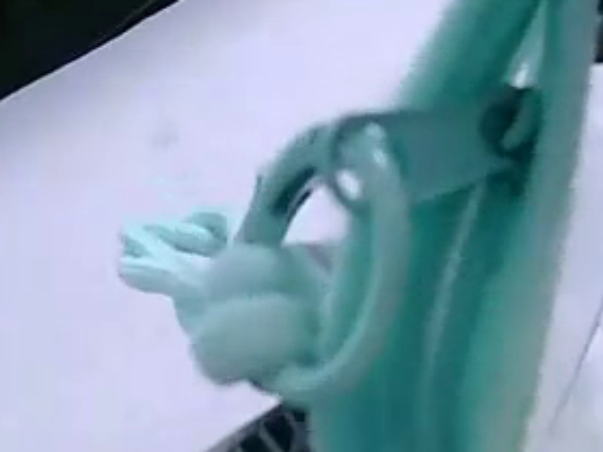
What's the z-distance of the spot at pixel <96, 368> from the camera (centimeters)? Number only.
38.3

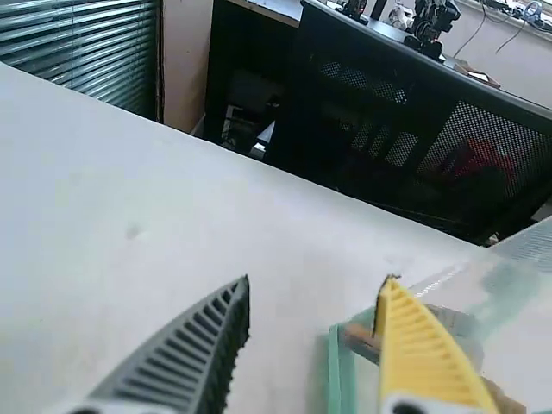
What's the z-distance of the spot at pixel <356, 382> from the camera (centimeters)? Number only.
28.6

